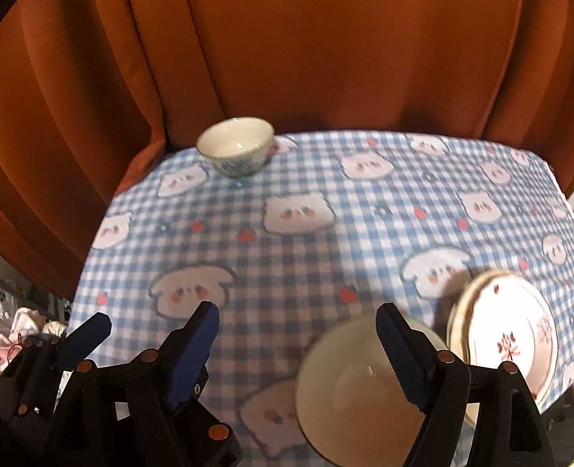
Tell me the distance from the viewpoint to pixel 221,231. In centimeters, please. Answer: Approximately 34.4 centimeters
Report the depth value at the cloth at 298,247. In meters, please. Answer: Approximately 0.320 meters
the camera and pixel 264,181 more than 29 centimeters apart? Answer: Yes
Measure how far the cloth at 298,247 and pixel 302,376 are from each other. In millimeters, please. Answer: Approximately 186 millimeters
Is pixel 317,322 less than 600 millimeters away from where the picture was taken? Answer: Yes
